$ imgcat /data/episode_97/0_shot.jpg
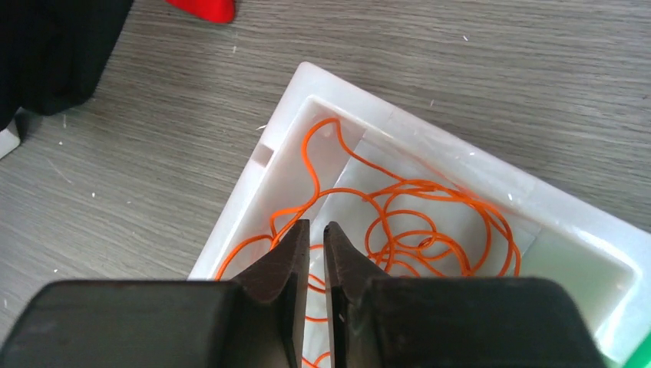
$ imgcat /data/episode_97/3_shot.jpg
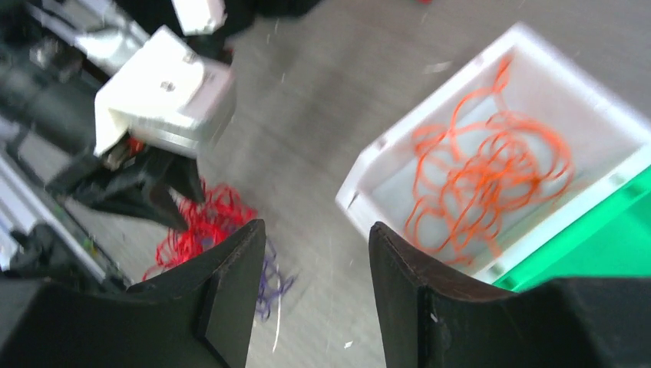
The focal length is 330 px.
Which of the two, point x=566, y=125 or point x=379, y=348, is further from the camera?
point x=379, y=348
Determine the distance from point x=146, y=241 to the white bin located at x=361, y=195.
~0.262 metres
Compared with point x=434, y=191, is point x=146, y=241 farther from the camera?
yep
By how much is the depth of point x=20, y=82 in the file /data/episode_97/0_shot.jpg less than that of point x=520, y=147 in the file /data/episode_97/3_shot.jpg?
0.044 metres
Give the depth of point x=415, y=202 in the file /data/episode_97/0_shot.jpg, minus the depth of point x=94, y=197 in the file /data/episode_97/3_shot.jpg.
-0.046 metres
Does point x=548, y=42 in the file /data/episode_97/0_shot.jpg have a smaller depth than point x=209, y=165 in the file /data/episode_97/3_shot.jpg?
yep
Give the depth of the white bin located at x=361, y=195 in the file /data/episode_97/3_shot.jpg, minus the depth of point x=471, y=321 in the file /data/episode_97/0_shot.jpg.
0.240 metres
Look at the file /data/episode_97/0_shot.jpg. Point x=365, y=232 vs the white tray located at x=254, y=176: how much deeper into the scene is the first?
~0.061 metres
